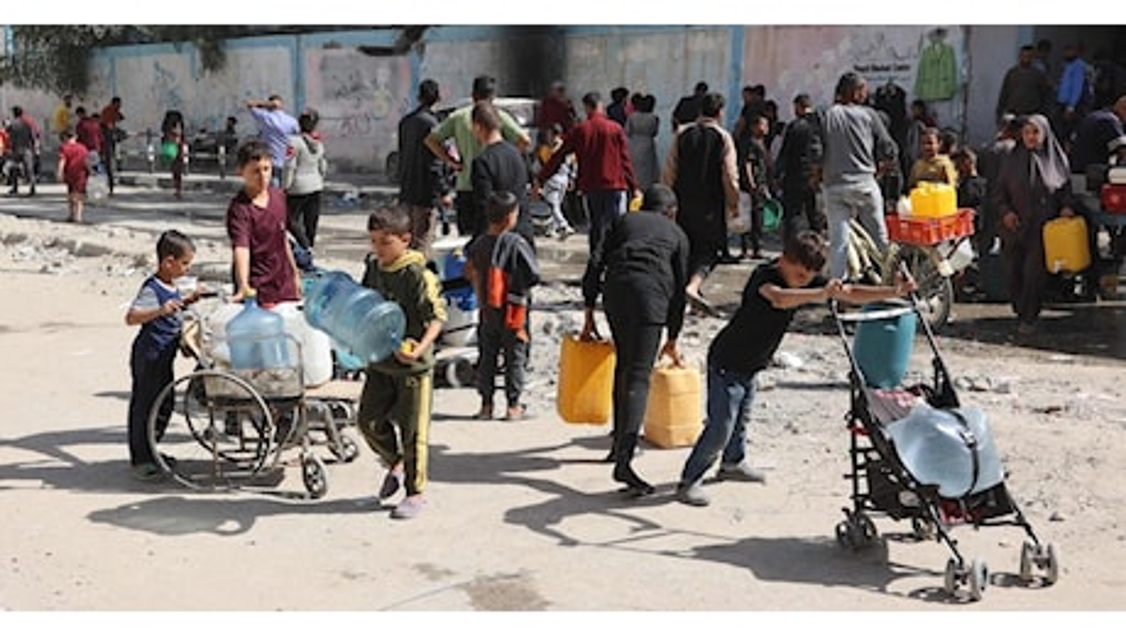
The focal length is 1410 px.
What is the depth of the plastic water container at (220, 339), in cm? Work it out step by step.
Edges: (232, 302), (217, 366)
Physical span: about 31.5 cm
Span in the image = sqrt((232 - 217)^2 + (366 - 302)^2) = 66 px
Distance from the camera = focal length * physical span / span in the image = 1410 * 31.5 / 66 = 673.0 cm
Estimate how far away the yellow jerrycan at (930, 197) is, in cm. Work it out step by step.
Edges: (909, 199), (957, 199)
Physical span: about 31.0 cm
Span in the image = 957 - 909 = 48 px
Distance from the camera = focal length * physical span / span in the image = 1410 * 31.0 / 48 = 910.6 cm
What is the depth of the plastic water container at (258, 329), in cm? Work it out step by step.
Edges: (252, 298), (252, 369)
Physical span: about 33.5 cm
Span in the image = 369 - 298 = 71 px
Distance from the camera = focal length * physical span / span in the image = 1410 * 33.5 / 71 = 665.3 cm
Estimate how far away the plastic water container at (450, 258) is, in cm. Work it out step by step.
Edges: (450, 236), (450, 279)
Physical span: about 27.3 cm
Span in the image = 279 - 236 = 43 px
Distance from the camera = focal length * physical span / span in the image = 1410 * 27.3 / 43 = 895.2 cm
